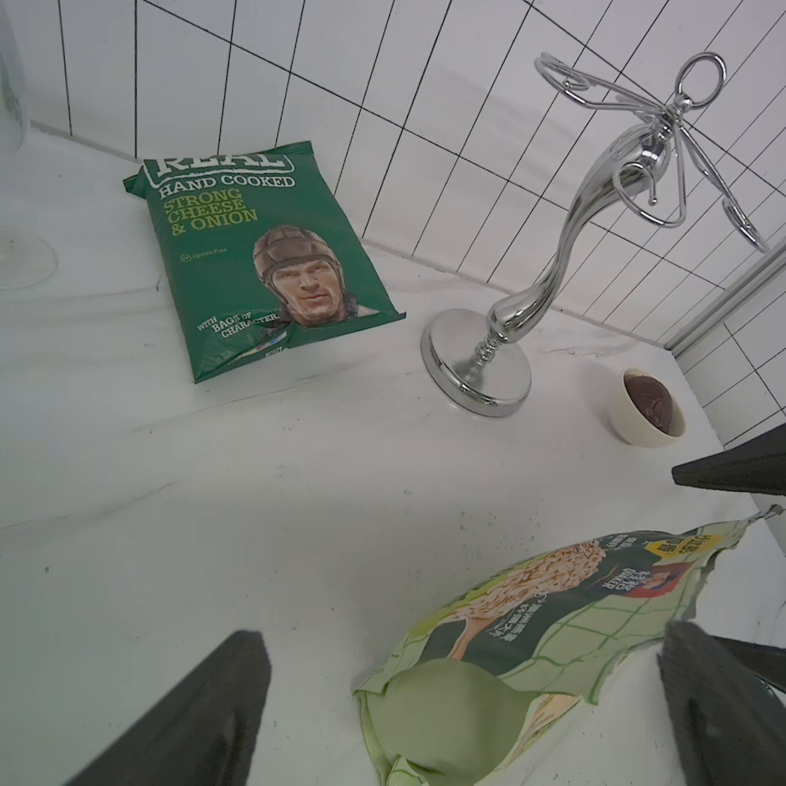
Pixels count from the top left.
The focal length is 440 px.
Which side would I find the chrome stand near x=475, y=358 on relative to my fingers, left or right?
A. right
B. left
A
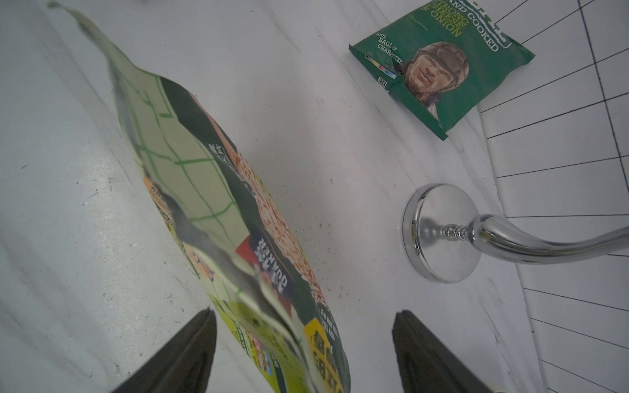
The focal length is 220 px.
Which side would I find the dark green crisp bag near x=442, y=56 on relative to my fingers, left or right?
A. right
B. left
A
